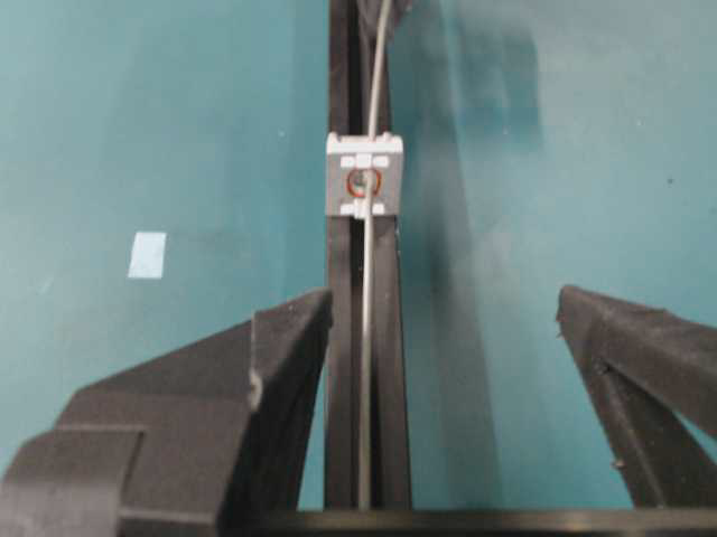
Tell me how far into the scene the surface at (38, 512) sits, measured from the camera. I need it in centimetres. 6.6 cm
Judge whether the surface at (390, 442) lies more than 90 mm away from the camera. yes
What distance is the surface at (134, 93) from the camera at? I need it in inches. 11.1 in
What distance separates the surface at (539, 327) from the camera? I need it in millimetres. 228 mm
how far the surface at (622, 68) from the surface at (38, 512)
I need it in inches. 11.2 in
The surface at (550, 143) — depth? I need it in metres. 0.270 m
